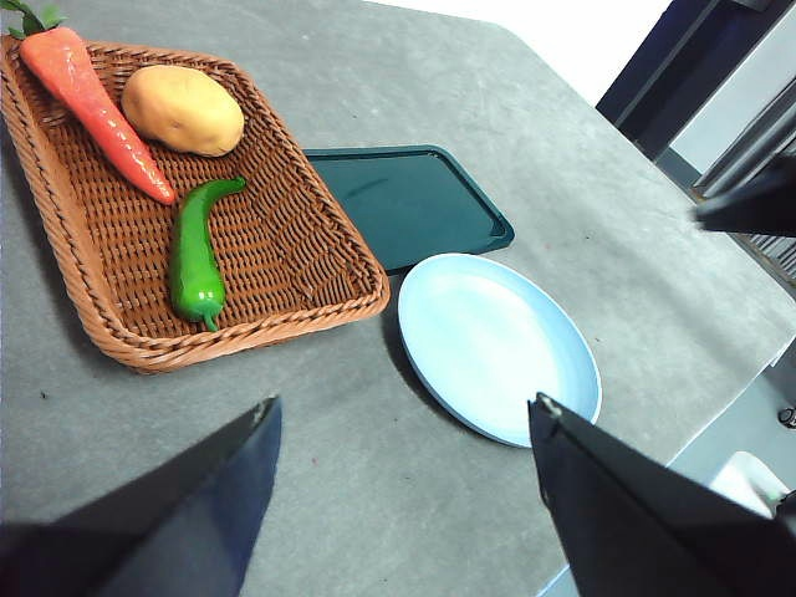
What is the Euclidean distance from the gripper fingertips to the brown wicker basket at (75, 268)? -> Straight-line range from the fingertips to the brown wicker basket at (75, 268): 25.6 centimetres.
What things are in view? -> Basket, carrot, potato, green pepper, dark tray, pale blue plate, gripper fingers, table
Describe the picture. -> A gripper's dark fingers reach over a gray table holding a wicker basket of vegetables, a dark green tray and a pale blue plate.
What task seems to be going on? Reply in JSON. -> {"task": "possibly moving toy vegetables between containers on a table"}
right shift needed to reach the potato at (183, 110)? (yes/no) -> no
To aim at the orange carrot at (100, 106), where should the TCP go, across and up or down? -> For the TCP to aim directly at the orange carrot at (100, 106), the required in-plane correction is 21.4 centimetres left and 5.9 centimetres up.
